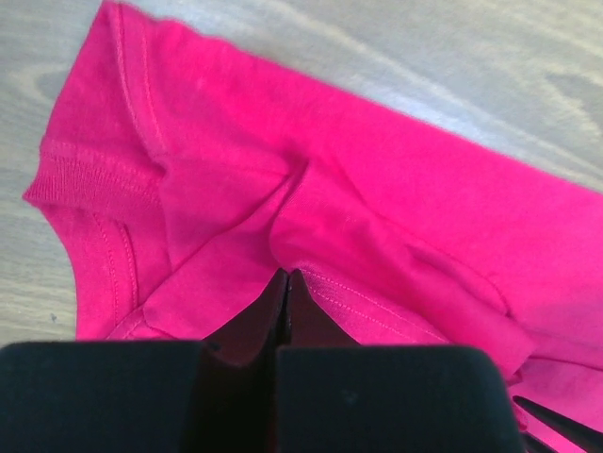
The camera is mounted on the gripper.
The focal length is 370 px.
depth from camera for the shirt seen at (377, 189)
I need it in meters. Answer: Somewhere near 0.185 meters.
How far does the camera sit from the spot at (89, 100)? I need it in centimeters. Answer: Somewhere near 14.4 centimeters.
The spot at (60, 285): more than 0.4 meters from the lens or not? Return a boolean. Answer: false
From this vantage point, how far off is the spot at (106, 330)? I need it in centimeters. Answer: Roughly 18.1 centimeters from the viewpoint.
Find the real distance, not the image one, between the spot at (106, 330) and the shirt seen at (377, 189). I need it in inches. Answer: Approximately 6.0 inches.
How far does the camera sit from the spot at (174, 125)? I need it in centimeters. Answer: 14.1 centimeters from the camera.
